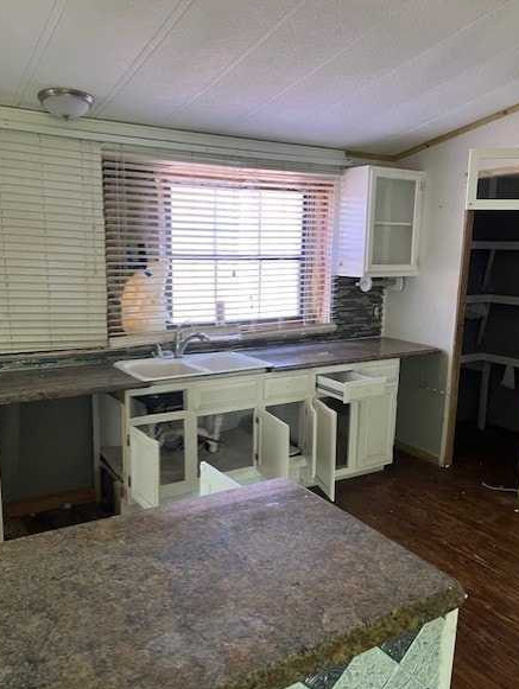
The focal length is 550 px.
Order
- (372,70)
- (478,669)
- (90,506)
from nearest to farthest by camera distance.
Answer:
(478,669) → (372,70) → (90,506)

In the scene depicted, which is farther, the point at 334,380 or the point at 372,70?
the point at 334,380

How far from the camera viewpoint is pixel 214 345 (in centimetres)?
338

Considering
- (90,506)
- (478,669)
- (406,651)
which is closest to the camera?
(406,651)

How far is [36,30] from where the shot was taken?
1910 millimetres

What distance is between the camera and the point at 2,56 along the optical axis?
6.80ft

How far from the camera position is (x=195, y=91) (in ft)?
8.46

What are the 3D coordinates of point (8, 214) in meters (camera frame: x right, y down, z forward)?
(-1.23, -0.64, 2.67)

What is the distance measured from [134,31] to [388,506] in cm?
269

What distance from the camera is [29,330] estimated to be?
2796mm

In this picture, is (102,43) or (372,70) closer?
(102,43)

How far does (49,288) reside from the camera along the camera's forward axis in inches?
111

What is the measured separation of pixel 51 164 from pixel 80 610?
2.44 m

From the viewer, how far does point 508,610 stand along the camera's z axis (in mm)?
2266

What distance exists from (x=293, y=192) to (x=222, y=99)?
1.03 meters

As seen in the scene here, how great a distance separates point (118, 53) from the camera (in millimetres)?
2136

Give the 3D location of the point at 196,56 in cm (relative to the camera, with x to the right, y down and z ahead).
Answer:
(-26, -117, 223)

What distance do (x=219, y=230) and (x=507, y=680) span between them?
8.48ft

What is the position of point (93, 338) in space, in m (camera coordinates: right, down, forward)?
(-0.91, -0.03, 2.98)

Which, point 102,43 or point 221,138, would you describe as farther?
point 221,138

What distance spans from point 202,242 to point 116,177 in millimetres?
610

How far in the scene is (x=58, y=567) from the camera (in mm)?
943

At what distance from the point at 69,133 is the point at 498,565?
2.96 m
